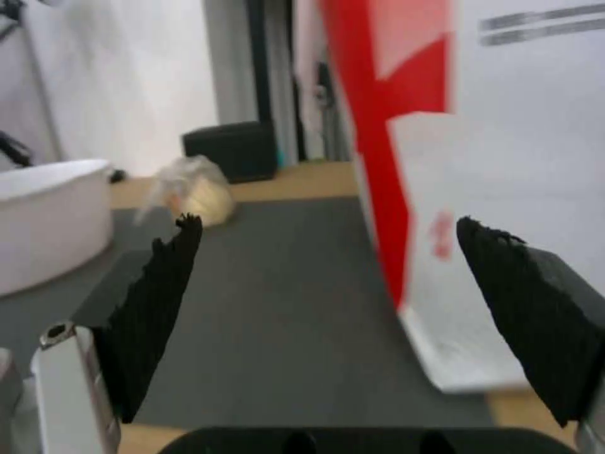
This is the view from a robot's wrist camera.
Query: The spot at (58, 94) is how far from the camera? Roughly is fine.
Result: Approximately 905 millimetres
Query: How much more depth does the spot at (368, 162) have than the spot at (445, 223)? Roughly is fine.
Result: Approximately 44 millimetres
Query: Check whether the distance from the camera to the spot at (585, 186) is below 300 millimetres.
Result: Yes
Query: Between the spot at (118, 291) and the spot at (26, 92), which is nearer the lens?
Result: The spot at (118, 291)
